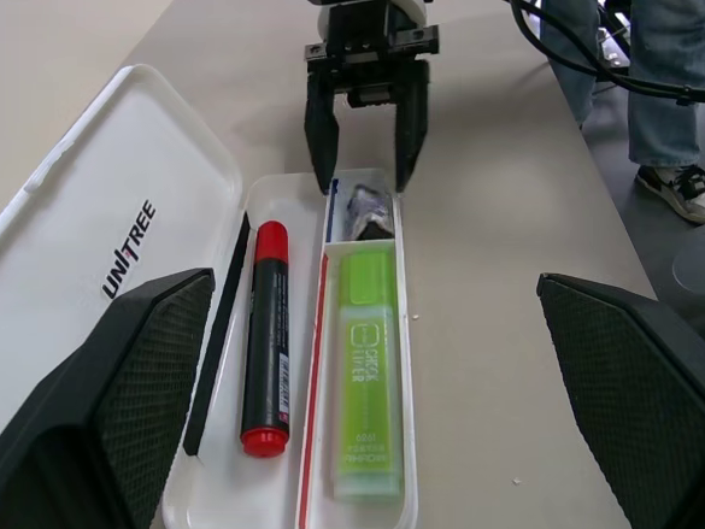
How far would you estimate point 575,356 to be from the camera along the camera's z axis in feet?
0.294

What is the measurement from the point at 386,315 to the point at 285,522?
0.318 ft

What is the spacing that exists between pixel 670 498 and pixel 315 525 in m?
0.146

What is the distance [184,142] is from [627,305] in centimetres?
25.3

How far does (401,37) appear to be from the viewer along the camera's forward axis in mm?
269

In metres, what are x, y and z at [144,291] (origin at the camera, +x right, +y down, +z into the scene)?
(-0.036, 0.005, 0.081)

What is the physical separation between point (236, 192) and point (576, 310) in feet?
0.830

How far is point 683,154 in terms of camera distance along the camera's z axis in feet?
3.271

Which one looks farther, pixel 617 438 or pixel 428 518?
pixel 428 518

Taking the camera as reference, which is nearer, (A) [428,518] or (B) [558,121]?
(A) [428,518]

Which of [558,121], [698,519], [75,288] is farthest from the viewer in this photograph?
[558,121]

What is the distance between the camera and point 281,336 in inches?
9.00

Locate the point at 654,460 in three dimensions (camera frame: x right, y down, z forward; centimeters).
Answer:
(4.2, 2.7, 6.7)

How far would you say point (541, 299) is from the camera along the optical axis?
105 mm

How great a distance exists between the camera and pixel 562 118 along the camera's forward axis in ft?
1.135

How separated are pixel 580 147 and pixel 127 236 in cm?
28.8

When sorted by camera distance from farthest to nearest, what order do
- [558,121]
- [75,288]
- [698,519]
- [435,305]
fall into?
1. [558,121]
2. [435,305]
3. [75,288]
4. [698,519]

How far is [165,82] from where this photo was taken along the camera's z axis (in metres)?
0.255

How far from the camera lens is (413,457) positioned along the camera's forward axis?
0.189m

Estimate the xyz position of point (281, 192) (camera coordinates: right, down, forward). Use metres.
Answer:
(-0.048, -0.048, 0.316)

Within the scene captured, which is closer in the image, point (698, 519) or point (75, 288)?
point (698, 519)

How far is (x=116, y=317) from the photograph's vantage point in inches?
2.80

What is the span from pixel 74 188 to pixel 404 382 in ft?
0.516
